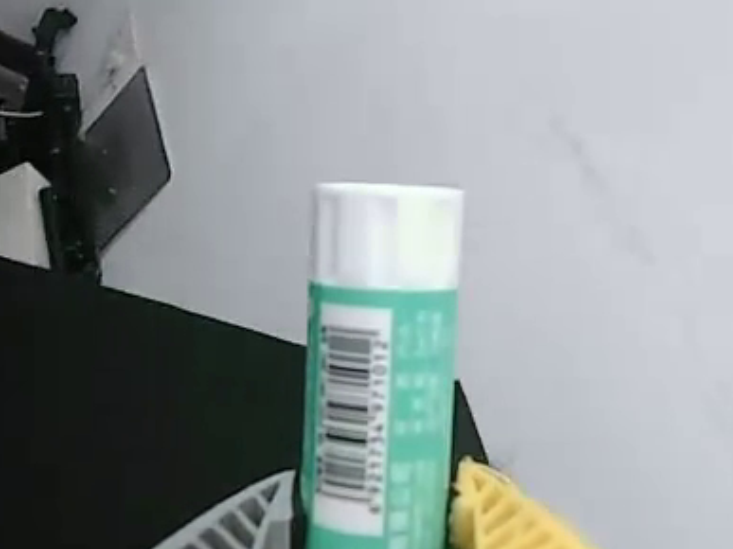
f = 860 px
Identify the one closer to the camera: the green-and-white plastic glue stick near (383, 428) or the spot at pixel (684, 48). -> the green-and-white plastic glue stick near (383, 428)
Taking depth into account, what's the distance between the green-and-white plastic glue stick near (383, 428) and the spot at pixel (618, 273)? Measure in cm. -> ~61.5 centimeters
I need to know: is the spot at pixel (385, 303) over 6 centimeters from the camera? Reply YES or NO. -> YES
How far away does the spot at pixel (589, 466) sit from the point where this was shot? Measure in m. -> ~0.711 meters
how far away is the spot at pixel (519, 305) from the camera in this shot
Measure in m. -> ~0.782 meters
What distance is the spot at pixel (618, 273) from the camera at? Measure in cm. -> ~72.1 centimeters
